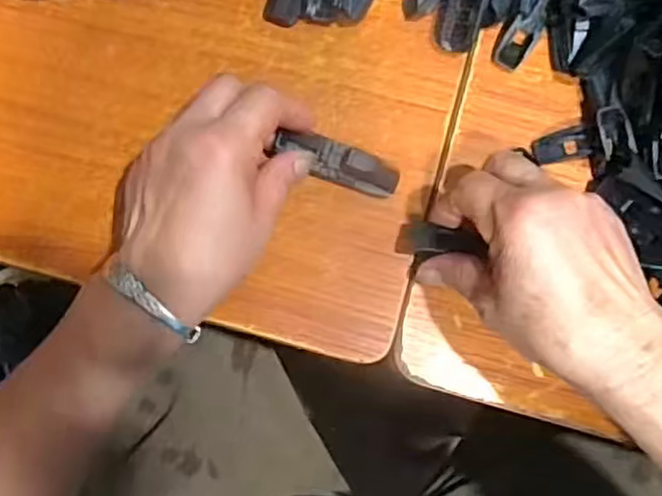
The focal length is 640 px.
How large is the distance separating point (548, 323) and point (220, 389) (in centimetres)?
26.0

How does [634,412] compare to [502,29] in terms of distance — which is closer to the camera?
[634,412]

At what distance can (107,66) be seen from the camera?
392 mm

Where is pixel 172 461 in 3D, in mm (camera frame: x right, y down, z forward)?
(-107, 145, 427)

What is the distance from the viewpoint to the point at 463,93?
0.40m

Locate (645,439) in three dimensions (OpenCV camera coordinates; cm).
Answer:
(13.3, 8.2, 27.4)

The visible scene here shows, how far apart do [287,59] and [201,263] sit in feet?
0.53

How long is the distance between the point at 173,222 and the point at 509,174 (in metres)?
0.17

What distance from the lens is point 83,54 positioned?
0.39 metres

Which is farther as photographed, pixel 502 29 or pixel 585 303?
pixel 502 29

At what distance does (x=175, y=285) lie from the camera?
0.30m

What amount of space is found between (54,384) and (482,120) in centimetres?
27.9

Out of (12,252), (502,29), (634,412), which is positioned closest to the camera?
(634,412)

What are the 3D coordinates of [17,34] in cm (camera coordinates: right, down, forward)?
(-19.1, -13.0, 39.3)

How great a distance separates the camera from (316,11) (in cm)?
39.5

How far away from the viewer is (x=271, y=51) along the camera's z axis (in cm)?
39.8

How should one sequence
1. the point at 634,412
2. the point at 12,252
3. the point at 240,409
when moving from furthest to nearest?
the point at 240,409, the point at 12,252, the point at 634,412

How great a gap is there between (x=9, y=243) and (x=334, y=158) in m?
0.19

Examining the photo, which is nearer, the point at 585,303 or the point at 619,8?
the point at 585,303

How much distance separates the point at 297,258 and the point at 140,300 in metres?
0.11

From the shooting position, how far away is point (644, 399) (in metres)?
0.27

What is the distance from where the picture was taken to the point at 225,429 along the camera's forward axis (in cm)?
46.0

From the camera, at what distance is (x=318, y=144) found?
0.36 m
